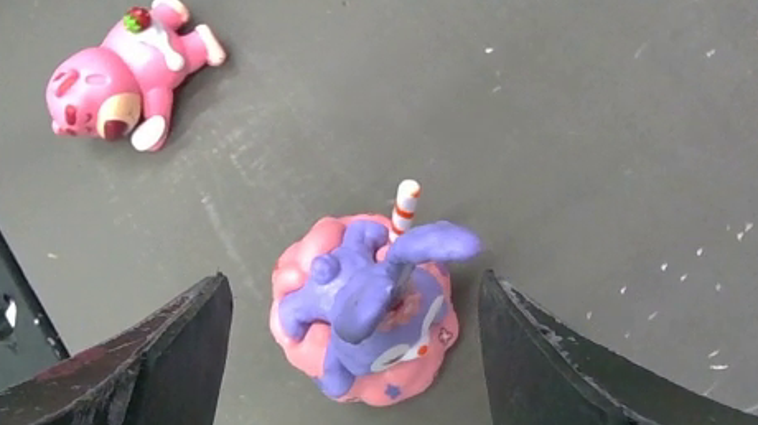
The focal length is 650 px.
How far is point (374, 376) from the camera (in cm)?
18.8
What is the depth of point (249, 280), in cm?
23.2
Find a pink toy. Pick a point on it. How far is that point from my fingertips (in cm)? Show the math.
Where the fingertips would meet: pixel (354, 291), depth ≈ 14.9 cm
Pink toy: pixel (112, 89), depth ≈ 22.5 cm
Ahead = object depth − fingertip depth = 22.5 − 14.9 = 7.6 cm
Right of the fingertips ≈ -8.6 cm
Down from the fingertips ≈ -6.0 cm
Total distance = √(ahead² + right² + down²) = √(7.6² + (-8.6)² + (-6.0)²) = 13.0 cm
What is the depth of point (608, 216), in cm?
22.1
